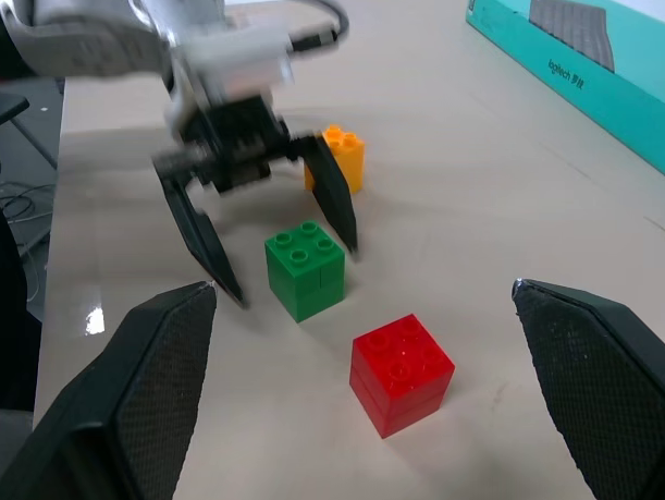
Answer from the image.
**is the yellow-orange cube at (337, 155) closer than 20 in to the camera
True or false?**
True

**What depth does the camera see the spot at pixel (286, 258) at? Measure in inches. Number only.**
8.1

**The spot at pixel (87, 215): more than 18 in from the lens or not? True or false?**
False

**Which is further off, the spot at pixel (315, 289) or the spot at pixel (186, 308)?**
spot at pixel (315, 289)

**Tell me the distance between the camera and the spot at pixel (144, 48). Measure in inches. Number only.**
9.2

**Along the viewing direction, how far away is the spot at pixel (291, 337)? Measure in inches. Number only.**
8.6

